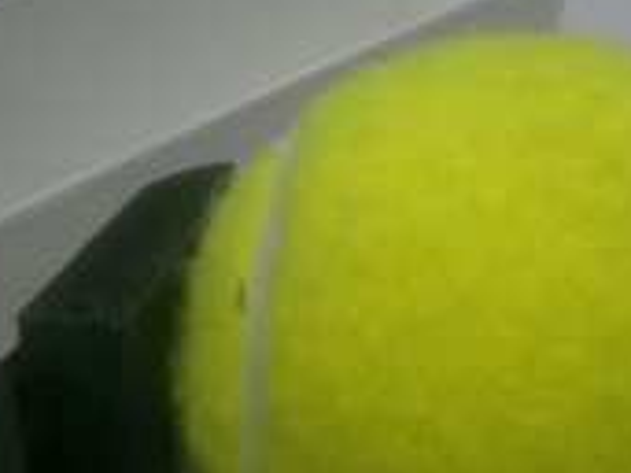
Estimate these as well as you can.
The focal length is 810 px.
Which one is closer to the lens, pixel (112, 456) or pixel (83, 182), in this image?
Pixel (112, 456)

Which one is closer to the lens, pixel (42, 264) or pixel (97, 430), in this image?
Pixel (97, 430)

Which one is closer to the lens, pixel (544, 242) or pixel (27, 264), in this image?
Pixel (544, 242)

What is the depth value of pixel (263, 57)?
Approx. 0.286 meters

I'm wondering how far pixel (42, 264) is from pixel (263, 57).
Approx. 0.134 meters

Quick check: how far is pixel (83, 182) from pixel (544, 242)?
Approx. 0.135 meters

